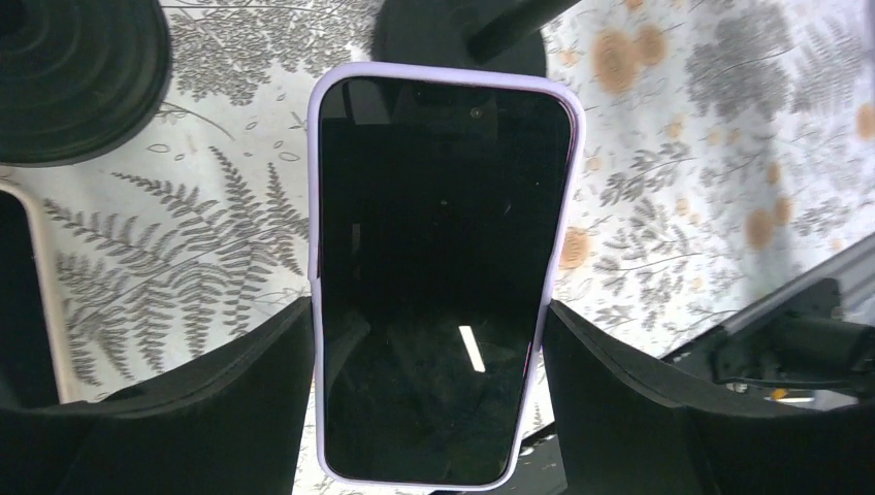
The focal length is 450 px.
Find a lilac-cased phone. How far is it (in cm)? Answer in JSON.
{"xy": [359, 69], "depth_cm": 11.3}
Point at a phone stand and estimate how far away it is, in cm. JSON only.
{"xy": [478, 35], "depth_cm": 24.2}
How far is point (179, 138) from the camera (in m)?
0.21
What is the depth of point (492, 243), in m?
0.13
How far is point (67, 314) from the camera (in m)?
0.20
